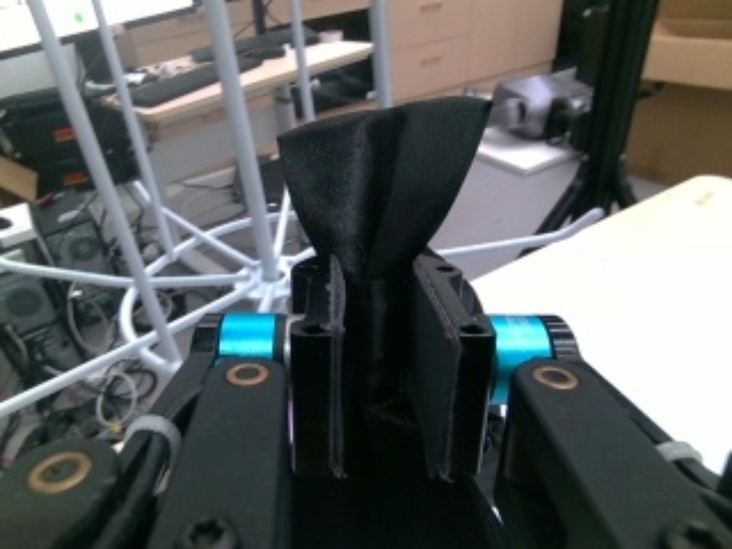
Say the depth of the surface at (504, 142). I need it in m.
2.45 metres.
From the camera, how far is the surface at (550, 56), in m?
I'd say 3.33 metres.
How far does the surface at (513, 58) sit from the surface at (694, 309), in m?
About 3.12 metres, straight-line.
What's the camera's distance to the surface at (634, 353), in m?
Depth: 0.41 metres.
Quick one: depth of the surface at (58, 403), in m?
About 1.26 metres.
